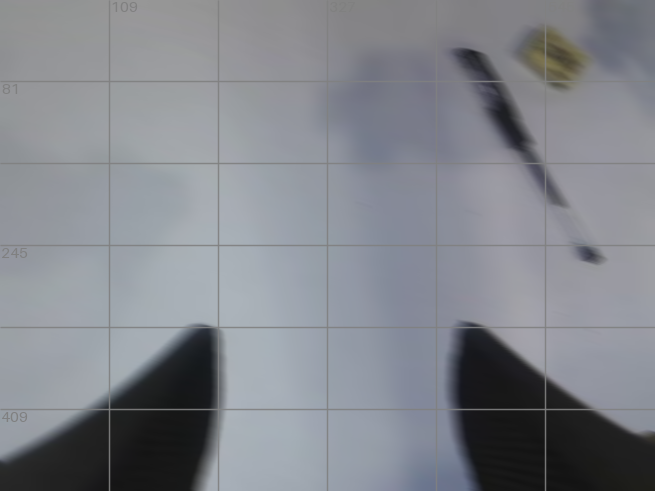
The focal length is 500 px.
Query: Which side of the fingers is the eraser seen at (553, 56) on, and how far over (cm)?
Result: right: 12.9 cm
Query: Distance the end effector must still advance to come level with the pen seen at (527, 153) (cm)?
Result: 20.5 cm
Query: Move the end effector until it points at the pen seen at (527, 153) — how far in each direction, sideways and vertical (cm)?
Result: right: 11.8 cm, then up: 0.5 cm
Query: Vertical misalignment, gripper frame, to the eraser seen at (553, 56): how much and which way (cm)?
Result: up: 6.0 cm
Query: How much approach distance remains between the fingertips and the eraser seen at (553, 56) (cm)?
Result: 21.6 cm
